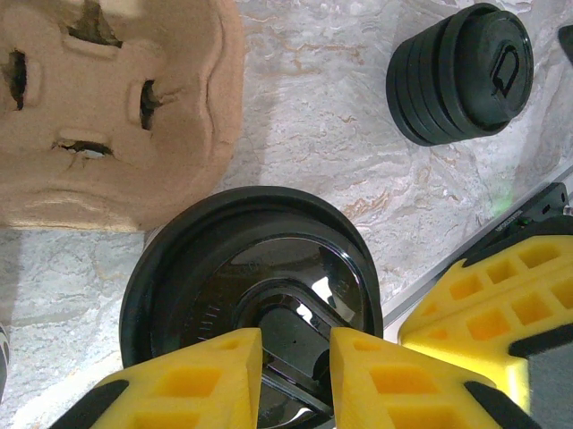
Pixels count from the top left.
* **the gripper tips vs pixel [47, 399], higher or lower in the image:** higher
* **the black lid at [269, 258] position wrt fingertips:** left: 0.3 in, up: 0.7 in, forward: 0.6 in
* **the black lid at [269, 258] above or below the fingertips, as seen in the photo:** above
